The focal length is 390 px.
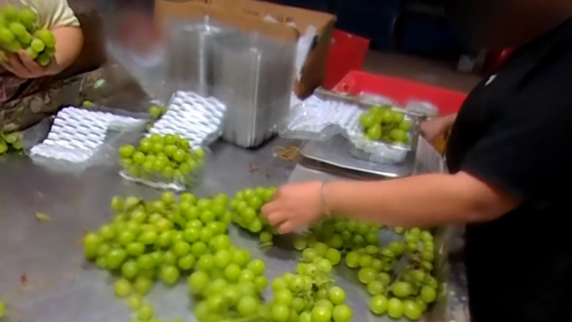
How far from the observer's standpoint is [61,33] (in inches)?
38.75

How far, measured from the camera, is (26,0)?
0.89 meters

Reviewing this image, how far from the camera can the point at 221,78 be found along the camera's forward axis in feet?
2.98

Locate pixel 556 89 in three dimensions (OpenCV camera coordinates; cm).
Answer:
(33.9, -9.0, 48.6)

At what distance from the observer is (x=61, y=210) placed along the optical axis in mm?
798

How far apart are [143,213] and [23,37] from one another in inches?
16.66

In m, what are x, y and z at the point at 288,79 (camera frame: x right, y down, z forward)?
(0.007, -0.215, 1.025)

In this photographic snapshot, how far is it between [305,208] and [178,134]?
36.3cm

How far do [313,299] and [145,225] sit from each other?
329mm

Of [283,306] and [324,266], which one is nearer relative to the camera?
[283,306]

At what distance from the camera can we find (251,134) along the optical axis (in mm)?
1011

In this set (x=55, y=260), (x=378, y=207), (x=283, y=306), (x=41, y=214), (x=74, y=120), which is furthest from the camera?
(x=74, y=120)

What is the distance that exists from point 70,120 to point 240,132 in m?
0.41

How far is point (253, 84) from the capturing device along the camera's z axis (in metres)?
0.93

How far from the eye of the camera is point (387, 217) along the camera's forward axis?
60.4cm

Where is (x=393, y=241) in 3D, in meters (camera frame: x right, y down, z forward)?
(0.210, 0.158, 0.757)

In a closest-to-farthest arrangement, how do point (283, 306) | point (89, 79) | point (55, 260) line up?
point (283, 306) < point (55, 260) < point (89, 79)

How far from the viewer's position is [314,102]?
127.1 cm

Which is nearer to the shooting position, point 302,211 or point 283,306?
point 283,306

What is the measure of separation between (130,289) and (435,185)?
1.619 feet

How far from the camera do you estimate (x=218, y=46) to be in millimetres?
885

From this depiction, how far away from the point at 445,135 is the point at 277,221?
0.67 metres

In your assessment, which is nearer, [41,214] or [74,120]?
[41,214]
